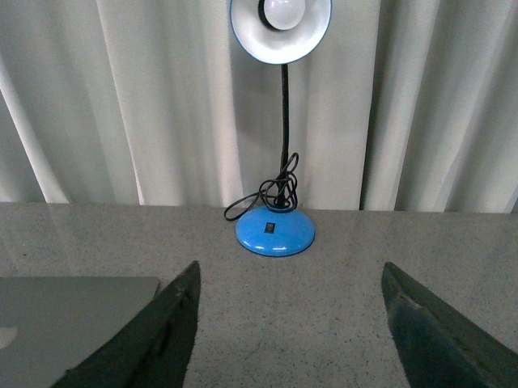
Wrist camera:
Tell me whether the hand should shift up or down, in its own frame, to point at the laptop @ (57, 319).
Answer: Shift down.
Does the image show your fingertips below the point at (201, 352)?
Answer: No.
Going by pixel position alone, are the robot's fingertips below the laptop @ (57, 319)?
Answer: No.
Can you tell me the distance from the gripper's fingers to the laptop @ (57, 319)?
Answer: Distance from the fingertips to the laptop @ (57, 319): 41.8 cm.
